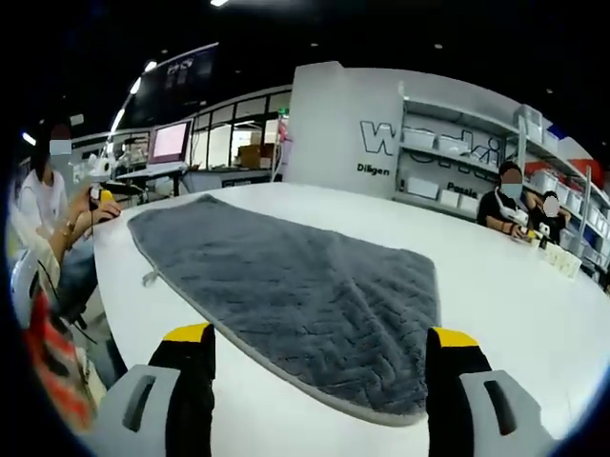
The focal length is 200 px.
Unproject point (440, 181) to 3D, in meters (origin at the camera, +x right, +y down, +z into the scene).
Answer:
(1.648, -0.755, 2.243)

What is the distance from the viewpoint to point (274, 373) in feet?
0.445

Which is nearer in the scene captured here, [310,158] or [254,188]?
[254,188]

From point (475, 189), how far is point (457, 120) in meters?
0.953

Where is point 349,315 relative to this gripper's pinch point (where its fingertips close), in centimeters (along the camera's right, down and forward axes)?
(2.4, 2.8, 7.5)

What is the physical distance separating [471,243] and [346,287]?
54.1 cm

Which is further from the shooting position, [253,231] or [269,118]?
[269,118]

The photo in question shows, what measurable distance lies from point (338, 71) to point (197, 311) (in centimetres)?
330.7

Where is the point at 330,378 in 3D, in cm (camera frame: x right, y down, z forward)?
(1.1, 11.3, 13.3)

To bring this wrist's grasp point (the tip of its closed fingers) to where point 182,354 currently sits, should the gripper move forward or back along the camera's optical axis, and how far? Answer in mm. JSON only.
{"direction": "back", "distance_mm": 65}

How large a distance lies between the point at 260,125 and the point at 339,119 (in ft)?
6.665

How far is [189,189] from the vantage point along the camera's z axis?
2.490m

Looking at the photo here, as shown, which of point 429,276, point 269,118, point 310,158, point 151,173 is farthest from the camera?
point 269,118

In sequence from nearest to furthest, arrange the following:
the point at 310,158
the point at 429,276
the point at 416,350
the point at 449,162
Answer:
the point at 416,350 → the point at 429,276 → the point at 449,162 → the point at 310,158

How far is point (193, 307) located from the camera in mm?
189

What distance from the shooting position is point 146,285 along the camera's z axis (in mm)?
200

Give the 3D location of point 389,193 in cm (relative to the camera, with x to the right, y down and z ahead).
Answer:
(99.9, -61.1, 260.8)

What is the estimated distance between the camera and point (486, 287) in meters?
0.275

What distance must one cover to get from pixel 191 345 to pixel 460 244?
65.2 centimetres

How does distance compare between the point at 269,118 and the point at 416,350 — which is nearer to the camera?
the point at 416,350

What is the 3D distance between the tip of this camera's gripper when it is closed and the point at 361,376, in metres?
0.063

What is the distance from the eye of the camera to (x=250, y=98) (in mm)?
3562

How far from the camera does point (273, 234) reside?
40.7cm

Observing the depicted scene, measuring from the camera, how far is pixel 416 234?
52.9 centimetres

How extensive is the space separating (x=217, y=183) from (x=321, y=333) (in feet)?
8.223

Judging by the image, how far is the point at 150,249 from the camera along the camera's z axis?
0.923 feet

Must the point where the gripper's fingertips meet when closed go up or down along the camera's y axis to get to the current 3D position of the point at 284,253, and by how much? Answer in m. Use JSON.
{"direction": "up", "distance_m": 0.029}
